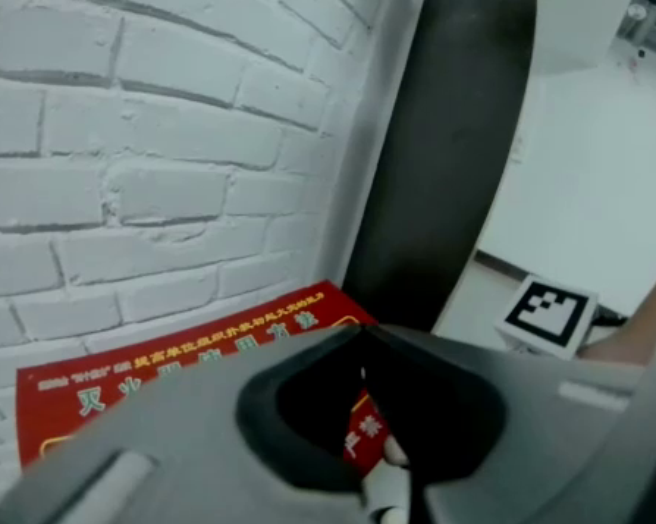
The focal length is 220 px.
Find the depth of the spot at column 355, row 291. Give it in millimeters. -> ~436 millimeters
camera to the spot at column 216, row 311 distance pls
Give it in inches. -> ~11.8 inches
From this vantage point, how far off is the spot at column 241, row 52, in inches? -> ~5.8 inches
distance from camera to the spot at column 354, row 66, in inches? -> ~9.2 inches
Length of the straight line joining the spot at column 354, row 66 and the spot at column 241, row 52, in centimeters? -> ~16.9 centimeters
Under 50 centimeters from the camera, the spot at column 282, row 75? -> yes
